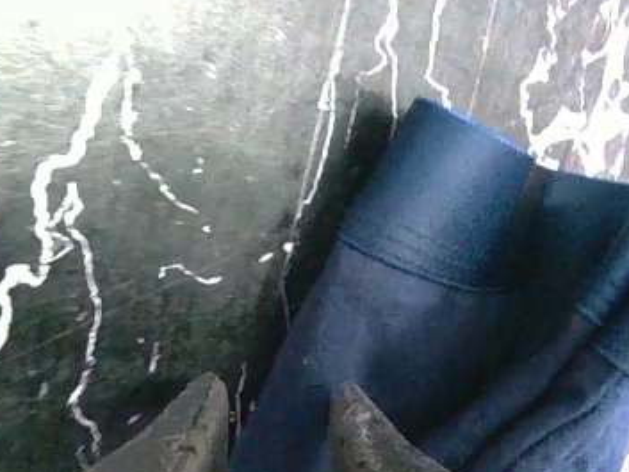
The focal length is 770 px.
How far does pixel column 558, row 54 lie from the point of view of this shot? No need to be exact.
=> 19 cm
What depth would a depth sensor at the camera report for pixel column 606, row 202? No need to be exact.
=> 17 cm
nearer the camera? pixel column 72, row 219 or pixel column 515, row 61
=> Pixel column 72, row 219
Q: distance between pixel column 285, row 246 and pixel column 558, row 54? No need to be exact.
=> 9 cm
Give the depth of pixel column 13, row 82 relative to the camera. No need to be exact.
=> 11 cm
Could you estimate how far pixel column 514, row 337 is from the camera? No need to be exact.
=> 17 cm
